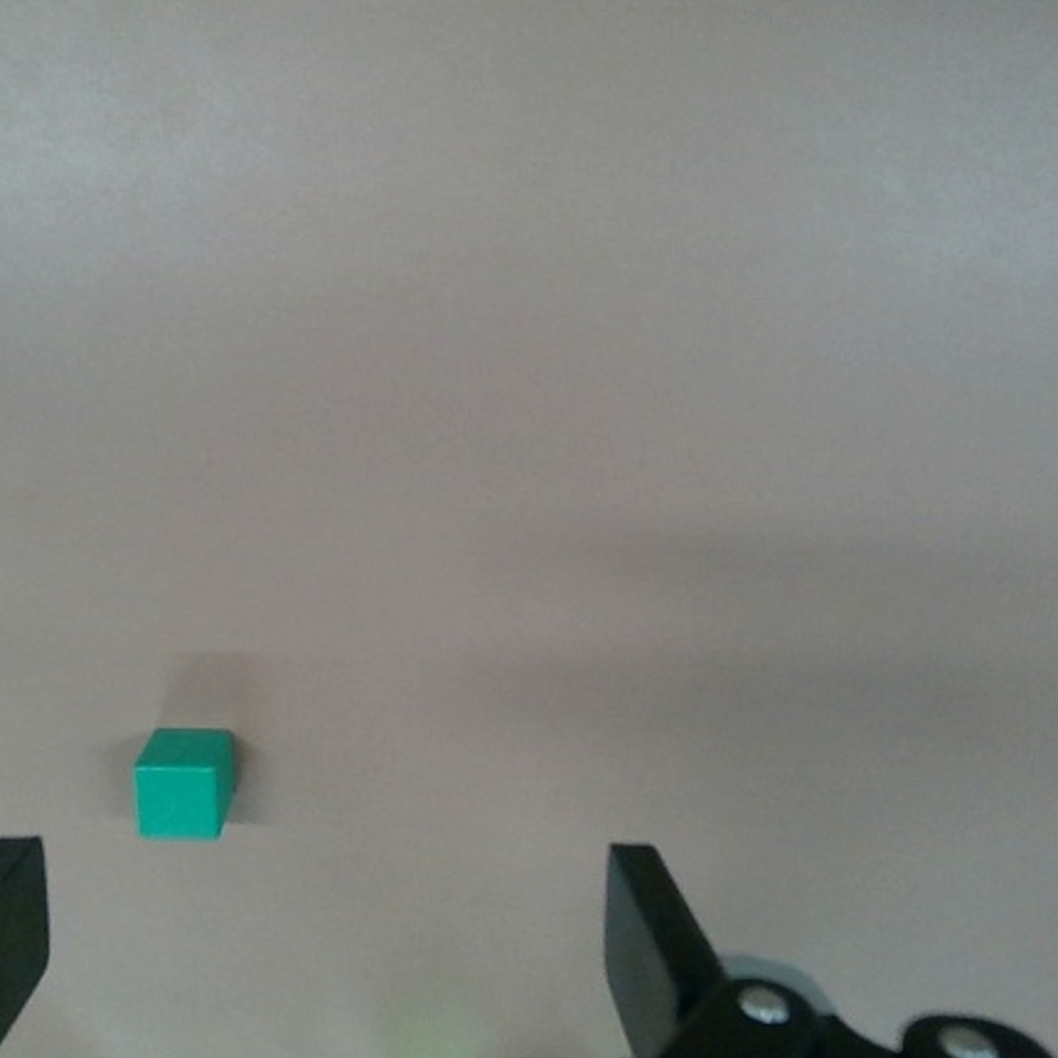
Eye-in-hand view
1. Please work out how wide the green cube is. Round it.
0.06 m.
2. Depth of the green cube from the viewer? Round it.
0.56 m.
